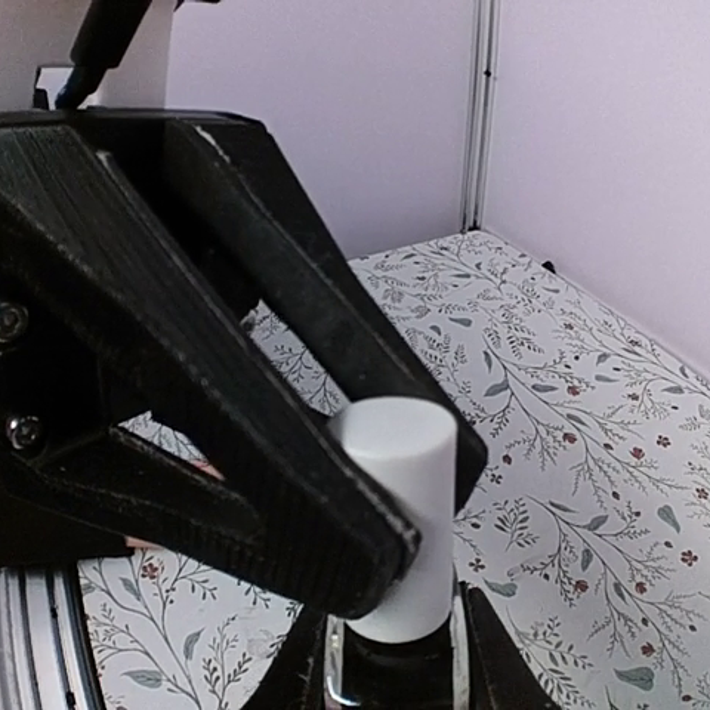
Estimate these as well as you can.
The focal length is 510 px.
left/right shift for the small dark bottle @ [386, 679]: 0.2 centimeters left
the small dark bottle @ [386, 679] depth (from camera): 6.6 centimeters
